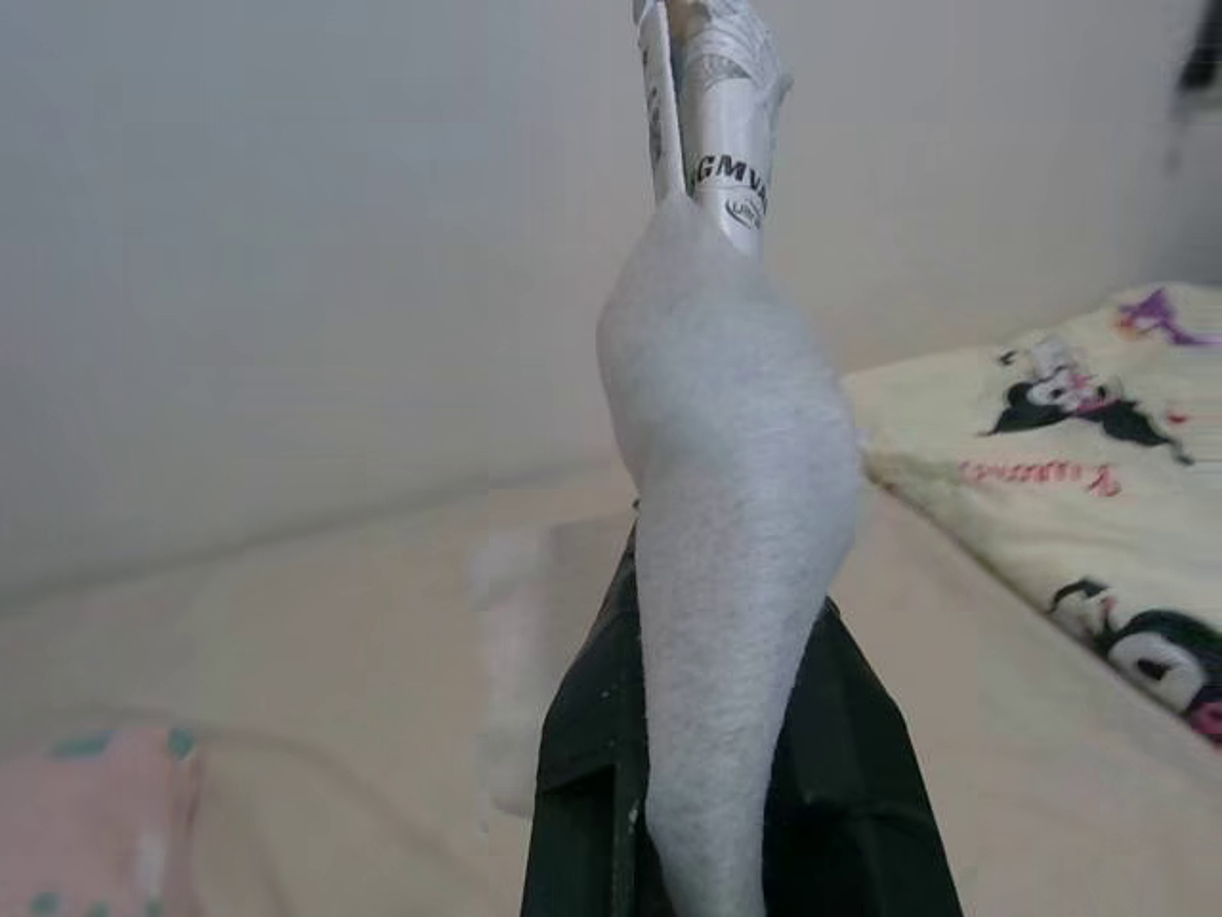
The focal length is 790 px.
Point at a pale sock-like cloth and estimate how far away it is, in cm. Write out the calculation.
Position in the image: (732, 421)
Endpoints: (637, 564), (850, 542)
Size in pixels = sqrt((850 - 637)^2 + (564 - 542)^2) = 214 px
Physical size: about 1.9 cm
Depth = focal length * physical size / size in pixels = 790 * 1.9 / 214 = 7.0 cm
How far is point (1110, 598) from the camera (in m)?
0.629
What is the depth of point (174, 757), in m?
0.560
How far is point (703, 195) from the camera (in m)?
0.111
